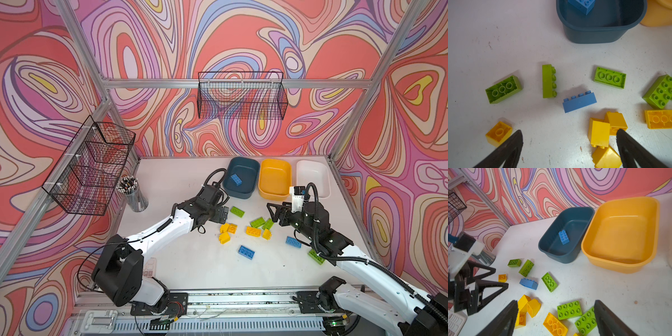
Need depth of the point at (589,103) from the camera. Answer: 17.5 cm.
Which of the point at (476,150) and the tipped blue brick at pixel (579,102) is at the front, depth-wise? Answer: The tipped blue brick at pixel (579,102).
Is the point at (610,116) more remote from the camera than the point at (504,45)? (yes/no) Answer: No.
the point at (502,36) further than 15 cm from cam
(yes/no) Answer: Yes.
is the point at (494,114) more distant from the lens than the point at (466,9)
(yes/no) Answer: No.
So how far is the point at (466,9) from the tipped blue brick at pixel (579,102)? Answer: 38.3 cm.
